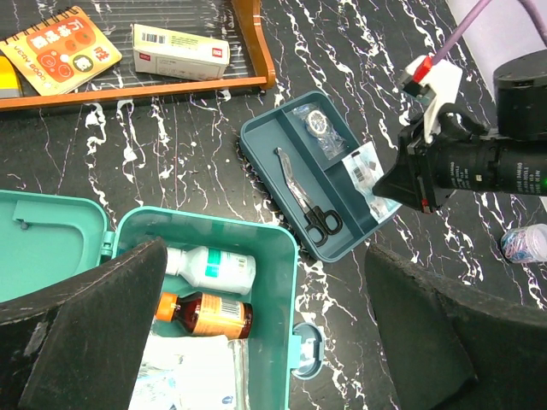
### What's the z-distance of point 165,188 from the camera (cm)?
Around 41.1 cm.

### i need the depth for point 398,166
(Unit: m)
Point 398,166 sits about 0.383 m away.

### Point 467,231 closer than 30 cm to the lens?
no

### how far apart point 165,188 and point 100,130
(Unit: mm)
approx 105 mm

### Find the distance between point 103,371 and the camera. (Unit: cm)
I'd say 9.5 cm.

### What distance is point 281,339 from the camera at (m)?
The camera is 0.297 m from point 281,339.

